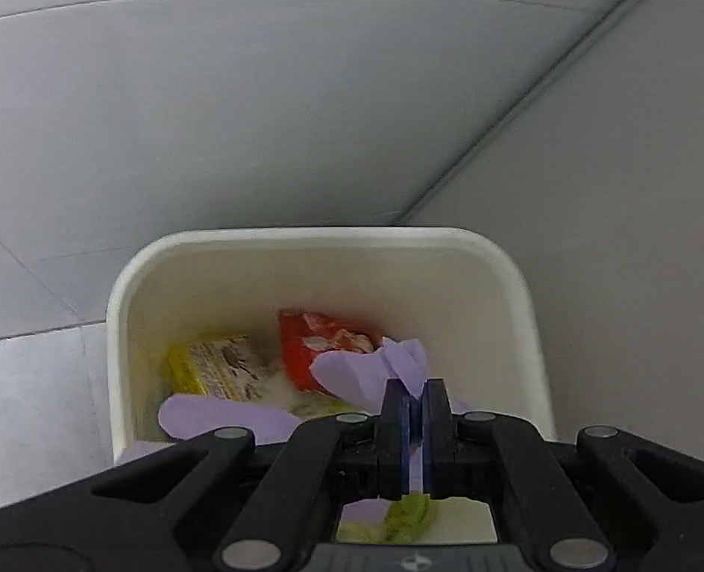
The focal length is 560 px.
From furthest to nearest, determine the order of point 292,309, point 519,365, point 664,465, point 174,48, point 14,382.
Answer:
point 14,382, point 292,309, point 519,365, point 174,48, point 664,465

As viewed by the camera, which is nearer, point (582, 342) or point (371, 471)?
point (371, 471)

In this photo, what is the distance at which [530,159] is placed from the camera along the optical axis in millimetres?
304

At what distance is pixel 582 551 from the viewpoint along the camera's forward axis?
59 mm

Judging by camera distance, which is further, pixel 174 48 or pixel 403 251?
pixel 403 251

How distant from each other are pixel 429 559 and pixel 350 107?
0.250 meters

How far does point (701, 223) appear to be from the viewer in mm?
202

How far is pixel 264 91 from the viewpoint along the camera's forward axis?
0.242 metres

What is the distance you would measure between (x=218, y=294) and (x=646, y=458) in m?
0.253

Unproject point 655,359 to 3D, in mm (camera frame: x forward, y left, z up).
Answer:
(240, -148, -38)

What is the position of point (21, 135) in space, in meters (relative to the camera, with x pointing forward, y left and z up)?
(0.218, 0.157, 0.067)

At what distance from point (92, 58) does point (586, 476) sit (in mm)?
211

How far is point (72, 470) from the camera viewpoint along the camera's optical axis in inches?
23.41

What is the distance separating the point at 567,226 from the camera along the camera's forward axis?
0.937 ft

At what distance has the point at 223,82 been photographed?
228mm

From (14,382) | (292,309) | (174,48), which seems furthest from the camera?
(14,382)

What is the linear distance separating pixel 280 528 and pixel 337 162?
0.957ft

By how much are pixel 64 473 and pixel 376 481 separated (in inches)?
25.47

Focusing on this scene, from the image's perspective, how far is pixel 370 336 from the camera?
36.4 centimetres

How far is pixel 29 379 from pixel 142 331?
46.5 cm

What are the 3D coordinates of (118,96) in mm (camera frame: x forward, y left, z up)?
(214, 104, 80)

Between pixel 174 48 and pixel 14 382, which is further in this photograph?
pixel 14 382

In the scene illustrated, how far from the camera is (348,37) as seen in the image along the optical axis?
216mm
